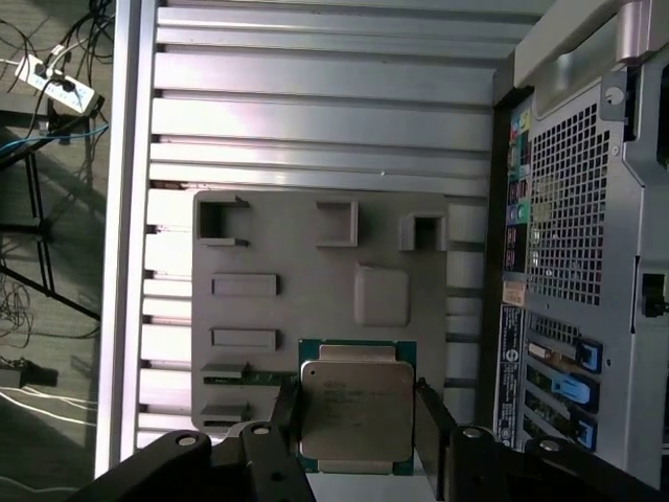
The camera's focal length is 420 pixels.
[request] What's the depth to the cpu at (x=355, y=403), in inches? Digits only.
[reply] 6.1
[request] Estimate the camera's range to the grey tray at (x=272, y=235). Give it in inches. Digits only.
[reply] 13.9
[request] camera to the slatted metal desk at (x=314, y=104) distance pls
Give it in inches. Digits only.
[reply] 14.1
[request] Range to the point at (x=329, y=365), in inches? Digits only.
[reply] 6.1
